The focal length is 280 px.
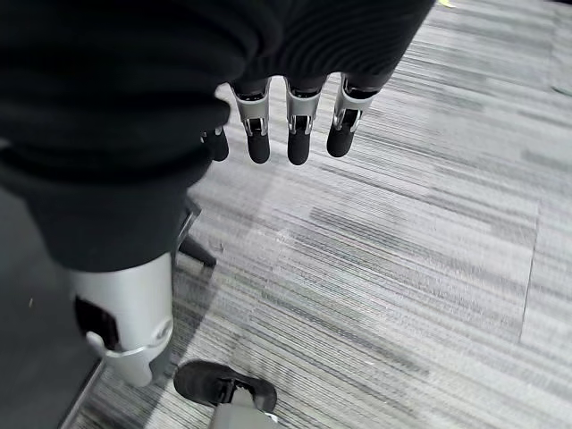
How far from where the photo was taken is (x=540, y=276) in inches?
22.20

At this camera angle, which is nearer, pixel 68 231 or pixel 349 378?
pixel 68 231

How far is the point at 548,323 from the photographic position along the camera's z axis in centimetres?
53.1

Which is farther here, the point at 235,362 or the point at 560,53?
the point at 560,53

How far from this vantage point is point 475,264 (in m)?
0.584

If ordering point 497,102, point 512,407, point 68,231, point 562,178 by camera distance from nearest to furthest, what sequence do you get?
point 68,231 < point 512,407 < point 562,178 < point 497,102

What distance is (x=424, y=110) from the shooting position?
2.410 feet

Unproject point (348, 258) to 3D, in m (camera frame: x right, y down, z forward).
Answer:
(0.161, 0.067, 0.606)

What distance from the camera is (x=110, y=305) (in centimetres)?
7.0

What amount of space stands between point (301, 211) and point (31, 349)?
1.706 feet

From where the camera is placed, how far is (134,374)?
88 mm

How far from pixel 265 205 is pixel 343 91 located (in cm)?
55.8

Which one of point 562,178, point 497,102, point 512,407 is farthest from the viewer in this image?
point 497,102

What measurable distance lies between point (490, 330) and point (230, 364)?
0.503 m

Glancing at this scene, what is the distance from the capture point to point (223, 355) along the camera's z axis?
21.82 inches

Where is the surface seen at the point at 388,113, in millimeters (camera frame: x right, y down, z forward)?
(301, -298, 739)

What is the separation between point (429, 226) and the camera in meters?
0.619

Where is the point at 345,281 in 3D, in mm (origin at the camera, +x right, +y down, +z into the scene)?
(151, 113, 589)

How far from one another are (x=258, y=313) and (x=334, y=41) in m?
0.559

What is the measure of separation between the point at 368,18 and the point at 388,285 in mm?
585

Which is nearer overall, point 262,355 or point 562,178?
point 262,355

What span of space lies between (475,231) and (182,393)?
682mm

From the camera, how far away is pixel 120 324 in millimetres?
74
